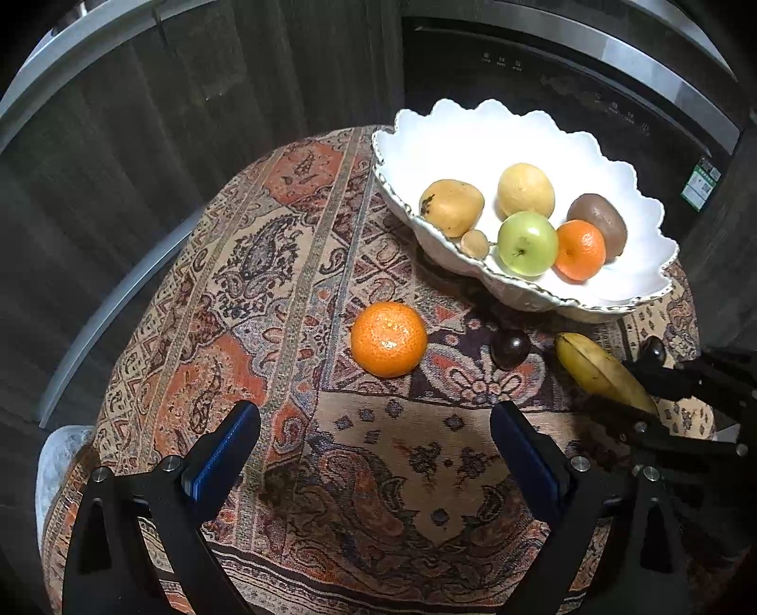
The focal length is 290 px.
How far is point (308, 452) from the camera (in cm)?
16.1
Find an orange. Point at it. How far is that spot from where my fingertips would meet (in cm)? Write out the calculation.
Where the fingertips would meet: pixel (374, 397), depth: about 13.1 cm
Orange: pixel (387, 338), depth: about 16.0 cm
Ahead = object depth - fingertip depth = 16.0 - 13.1 = 2.9 cm
Right of the fingertips: about 0.7 cm
Down from the fingertips: about -2.6 cm
Straight-line distance = sqrt(ahead^2 + right^2 + down^2) = sqrt(2.9^2 + 0.7^2 + (-2.6)^2) = 4.0 cm
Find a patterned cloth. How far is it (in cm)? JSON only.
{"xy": [374, 496], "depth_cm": 14.6}
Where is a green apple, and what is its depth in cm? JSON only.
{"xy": [526, 240], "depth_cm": 17.4}
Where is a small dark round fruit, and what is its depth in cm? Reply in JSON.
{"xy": [508, 347], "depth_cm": 16.6}
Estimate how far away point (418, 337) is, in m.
0.164
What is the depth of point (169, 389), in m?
0.183
